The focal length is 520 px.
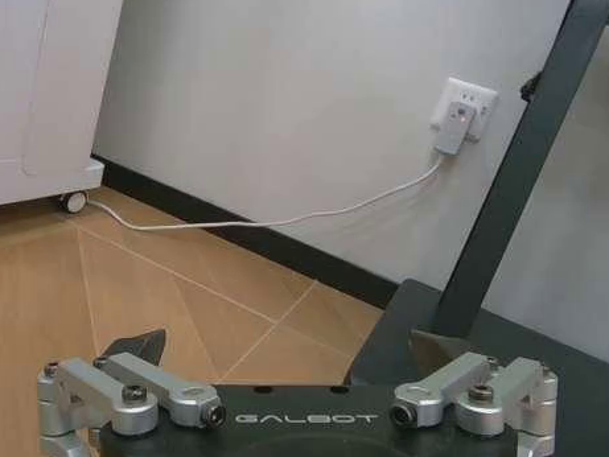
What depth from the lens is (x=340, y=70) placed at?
3.107ft

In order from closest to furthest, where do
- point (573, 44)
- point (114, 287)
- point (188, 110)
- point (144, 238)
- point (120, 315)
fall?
1. point (573, 44)
2. point (120, 315)
3. point (114, 287)
4. point (144, 238)
5. point (188, 110)

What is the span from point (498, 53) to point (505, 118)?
10.6 centimetres

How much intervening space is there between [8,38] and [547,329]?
95.2 cm

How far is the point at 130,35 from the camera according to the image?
3.475 feet

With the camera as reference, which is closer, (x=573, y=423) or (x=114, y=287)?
(x=573, y=423)

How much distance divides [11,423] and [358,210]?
26.78 inches

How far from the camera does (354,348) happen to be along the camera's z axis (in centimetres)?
82.5

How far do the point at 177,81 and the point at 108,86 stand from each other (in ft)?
0.572

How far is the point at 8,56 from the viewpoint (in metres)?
0.647

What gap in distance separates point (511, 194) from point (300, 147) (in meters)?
0.458

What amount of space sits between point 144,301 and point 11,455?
32.4 cm

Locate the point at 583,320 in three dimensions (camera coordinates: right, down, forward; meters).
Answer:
(0.468, 0.155, 0.906)

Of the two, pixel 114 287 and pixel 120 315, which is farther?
pixel 114 287

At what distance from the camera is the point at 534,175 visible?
62.4 cm

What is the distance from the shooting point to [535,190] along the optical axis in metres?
0.890

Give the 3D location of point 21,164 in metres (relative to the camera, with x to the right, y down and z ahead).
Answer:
(-0.426, -0.097, 0.743)

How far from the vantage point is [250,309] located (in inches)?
32.54

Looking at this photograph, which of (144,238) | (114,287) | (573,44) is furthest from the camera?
(144,238)

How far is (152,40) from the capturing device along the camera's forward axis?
104.6 cm

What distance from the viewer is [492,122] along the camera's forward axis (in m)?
0.888

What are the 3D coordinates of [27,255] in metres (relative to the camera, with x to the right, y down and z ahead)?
(-0.417, 0.041, 0.743)

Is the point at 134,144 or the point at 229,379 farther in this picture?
the point at 134,144
